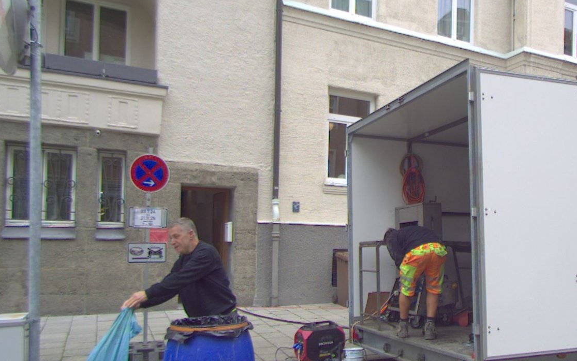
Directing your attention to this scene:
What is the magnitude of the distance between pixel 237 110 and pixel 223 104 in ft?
0.90

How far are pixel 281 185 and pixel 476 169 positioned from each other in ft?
22.3

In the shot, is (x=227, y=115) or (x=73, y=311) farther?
(x=227, y=115)

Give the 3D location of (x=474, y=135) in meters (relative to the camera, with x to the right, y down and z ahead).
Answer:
(1.48, -0.35, 3.93)

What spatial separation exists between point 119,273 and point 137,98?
2.95 metres

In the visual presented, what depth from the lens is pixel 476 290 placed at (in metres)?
3.78

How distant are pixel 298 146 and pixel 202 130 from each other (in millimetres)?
1921

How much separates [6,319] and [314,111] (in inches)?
254

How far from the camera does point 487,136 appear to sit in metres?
3.95

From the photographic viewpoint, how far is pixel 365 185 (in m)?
6.38

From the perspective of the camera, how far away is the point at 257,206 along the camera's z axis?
33.9 ft

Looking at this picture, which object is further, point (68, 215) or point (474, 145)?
point (68, 215)

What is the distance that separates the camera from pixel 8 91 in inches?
355

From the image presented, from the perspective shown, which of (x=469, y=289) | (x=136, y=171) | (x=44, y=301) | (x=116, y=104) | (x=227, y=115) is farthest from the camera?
(x=227, y=115)

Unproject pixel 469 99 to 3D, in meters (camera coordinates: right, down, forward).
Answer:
(1.44, -0.62, 3.93)

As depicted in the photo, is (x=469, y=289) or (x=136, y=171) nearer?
(x=469, y=289)

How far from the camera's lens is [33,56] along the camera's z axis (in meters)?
4.87

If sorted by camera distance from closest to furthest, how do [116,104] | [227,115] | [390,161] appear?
[390,161] → [116,104] → [227,115]

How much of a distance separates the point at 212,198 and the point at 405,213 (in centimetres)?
597

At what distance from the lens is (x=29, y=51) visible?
4.65 m

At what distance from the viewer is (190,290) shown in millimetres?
4178

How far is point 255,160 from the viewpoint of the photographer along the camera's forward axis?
10.4 meters

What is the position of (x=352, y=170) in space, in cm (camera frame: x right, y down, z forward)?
(81, -13, 636)
